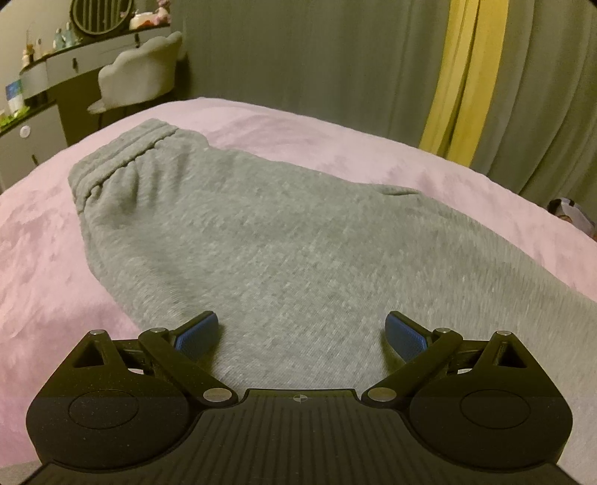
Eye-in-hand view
Question: If you stretched a string from the spot at (x=491, y=140) straight to the spot at (x=389, y=256), how long would it be? Use m. Use a full sentence.
Answer: Taking depth into account, the spot at (x=491, y=140) and the spot at (x=389, y=256) are 1.067m apart.

Question: Could you work out the distance between the spot at (x=511, y=246) and the spot at (x=306, y=82)? Use m. Use a full sentence.
Answer: The straight-line distance between the spot at (x=511, y=246) and the spot at (x=306, y=82) is 1.142m.

Question: How far from the camera would you say the spot at (x=491, y=140) is? Use m. Use a full sentence.
Answer: The range from the camera to the spot at (x=491, y=140) is 0.878m.

Question: What's the z-distance of the spot at (x=113, y=174) from the camera? Use m. Use a full sentence.
Answer: The scene depth at the spot at (x=113, y=174) is 0.220m.

Question: How far is the spot at (x=389, y=256) from me, looking through this camera? Use m. Use a full sentence.
Answer: The distance between the lens and the spot at (x=389, y=256) is 0.219m.

Question: What's the distance to the spot at (x=356, y=105) from the camera position? Use m. Use a full sentence.
Answer: The distance from the camera to the spot at (x=356, y=105) is 1.063m.

